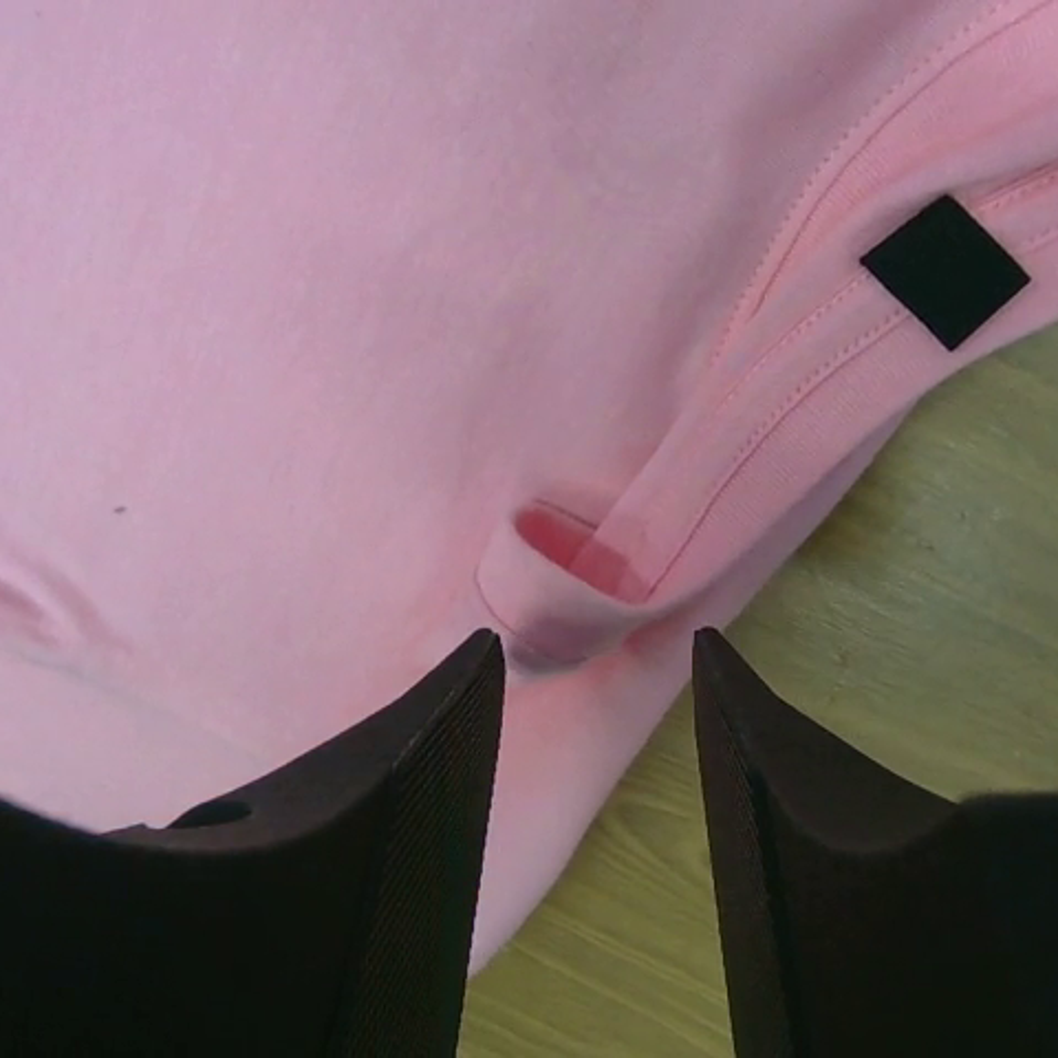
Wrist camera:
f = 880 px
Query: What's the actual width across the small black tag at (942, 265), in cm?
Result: 2.0cm.
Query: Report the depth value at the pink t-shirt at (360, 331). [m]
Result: 0.170m.
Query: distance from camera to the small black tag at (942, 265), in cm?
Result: 13.7cm.
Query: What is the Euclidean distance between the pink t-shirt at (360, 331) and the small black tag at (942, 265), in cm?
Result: 10.7cm.
